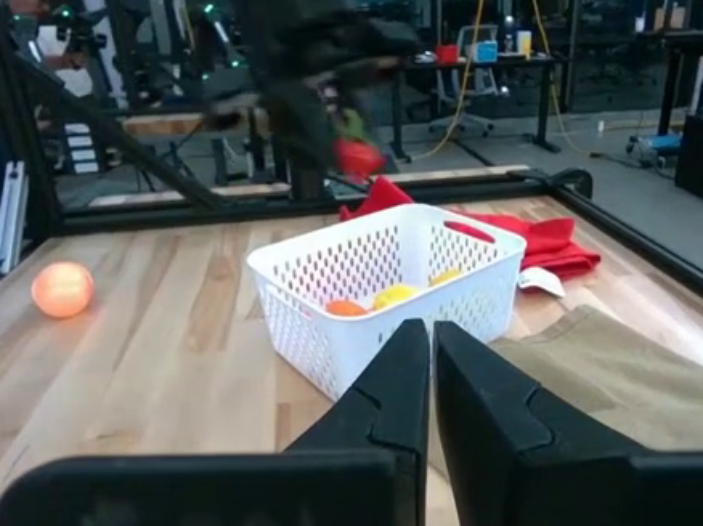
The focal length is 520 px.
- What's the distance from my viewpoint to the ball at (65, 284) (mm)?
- 496 mm
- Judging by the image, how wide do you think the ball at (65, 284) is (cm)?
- 5.5 cm
